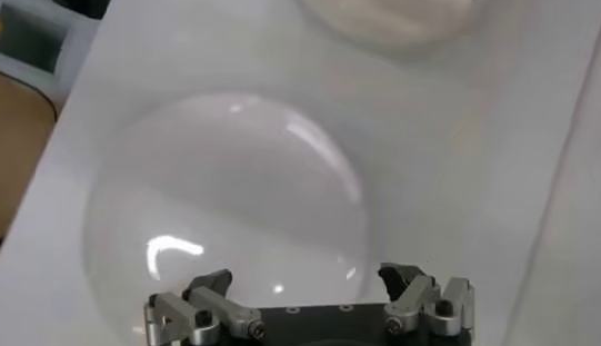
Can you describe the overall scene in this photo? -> A gripper with metal and black fingers reaches in from the bottom, over a pale surface. A large, shiny, round white object lies in front of it, and part of another rounded pale object shows at the top edge. Some darker items and a brown area are visible at the left edge.
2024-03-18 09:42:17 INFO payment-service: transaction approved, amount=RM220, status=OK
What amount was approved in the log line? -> RM220
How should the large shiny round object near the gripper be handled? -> Grip it gently by its rim and keep it level, since its smooth surface could be slippery.
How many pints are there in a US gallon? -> There are eight pints in a US gallon.
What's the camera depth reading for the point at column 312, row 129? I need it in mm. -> About 424 mm.
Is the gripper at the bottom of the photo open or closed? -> The gripper is open, with a wide gap between its two fingers.
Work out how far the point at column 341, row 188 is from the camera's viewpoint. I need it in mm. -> About 434 mm.
